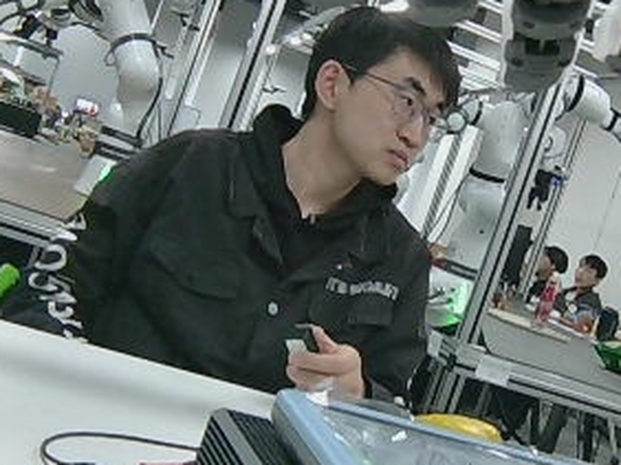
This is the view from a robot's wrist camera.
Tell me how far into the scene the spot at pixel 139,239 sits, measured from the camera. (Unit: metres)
Approximately 1.30 m

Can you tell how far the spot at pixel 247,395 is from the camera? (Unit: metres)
Approximately 1.07 m

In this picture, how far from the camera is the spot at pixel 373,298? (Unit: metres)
Approximately 1.35 m

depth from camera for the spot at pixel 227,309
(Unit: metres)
Approximately 1.25 m

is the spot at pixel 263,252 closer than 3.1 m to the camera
Yes

